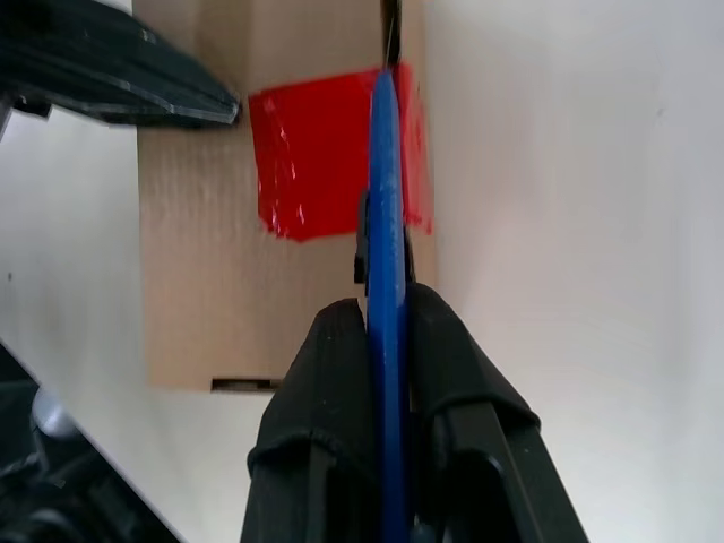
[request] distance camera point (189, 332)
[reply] About 132 millimetres.
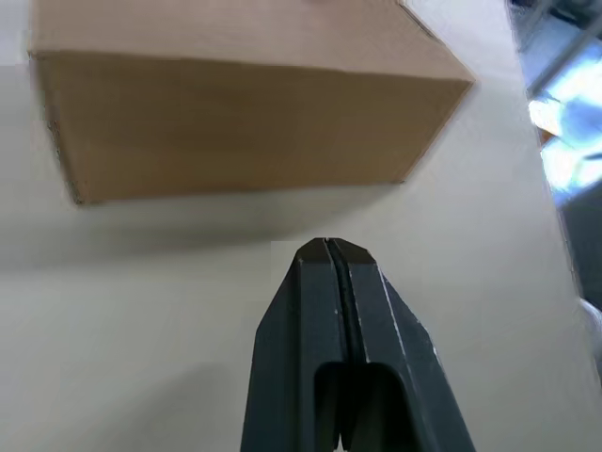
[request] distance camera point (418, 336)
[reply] About 63 millimetres.
